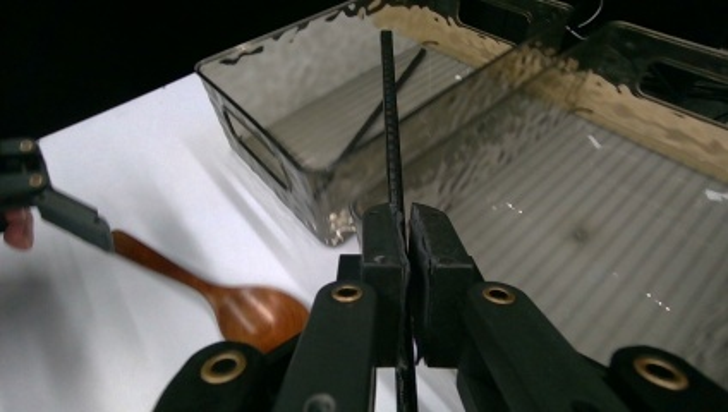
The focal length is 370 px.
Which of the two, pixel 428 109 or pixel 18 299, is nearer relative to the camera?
pixel 428 109

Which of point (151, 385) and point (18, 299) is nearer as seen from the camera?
point (151, 385)

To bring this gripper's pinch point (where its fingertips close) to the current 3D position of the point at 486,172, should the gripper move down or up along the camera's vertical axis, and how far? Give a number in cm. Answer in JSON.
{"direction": "up", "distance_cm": 3.2}

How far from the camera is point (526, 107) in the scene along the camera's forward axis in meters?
0.26

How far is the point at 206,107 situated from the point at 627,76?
1.222ft

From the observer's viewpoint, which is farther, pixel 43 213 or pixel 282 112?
pixel 282 112

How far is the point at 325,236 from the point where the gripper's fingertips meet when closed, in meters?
0.14

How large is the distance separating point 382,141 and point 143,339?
0.614 feet

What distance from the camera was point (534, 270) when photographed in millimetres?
232

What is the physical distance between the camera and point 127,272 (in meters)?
0.26

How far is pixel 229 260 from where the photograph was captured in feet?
0.84

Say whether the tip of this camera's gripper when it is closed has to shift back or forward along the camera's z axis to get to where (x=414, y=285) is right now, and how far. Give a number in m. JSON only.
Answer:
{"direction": "back", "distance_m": 0.028}

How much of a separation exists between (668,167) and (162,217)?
0.39 metres

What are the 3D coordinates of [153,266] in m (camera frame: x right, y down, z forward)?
(-0.143, 0.041, 0.252)

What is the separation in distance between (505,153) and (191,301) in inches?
9.59

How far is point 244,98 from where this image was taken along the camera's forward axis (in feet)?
1.04

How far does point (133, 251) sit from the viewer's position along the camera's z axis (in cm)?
26.1

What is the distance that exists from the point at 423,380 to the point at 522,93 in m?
0.18

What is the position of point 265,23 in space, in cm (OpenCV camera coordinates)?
(-14.3, -26.7, 54.3)

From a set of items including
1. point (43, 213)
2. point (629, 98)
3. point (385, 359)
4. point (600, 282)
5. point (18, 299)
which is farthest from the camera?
point (629, 98)

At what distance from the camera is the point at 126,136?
35.4 cm

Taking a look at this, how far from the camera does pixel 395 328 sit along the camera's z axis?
0.08 meters

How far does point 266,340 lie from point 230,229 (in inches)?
3.96

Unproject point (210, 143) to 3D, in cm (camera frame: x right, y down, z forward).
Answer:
(-13.9, -5.7, 33.9)

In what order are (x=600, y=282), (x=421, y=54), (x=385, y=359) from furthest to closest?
(x=421, y=54) → (x=600, y=282) → (x=385, y=359)

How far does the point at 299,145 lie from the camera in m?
0.33

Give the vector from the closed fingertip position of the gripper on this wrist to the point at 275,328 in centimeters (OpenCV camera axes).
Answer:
(-5.8, 6.1, 9.4)
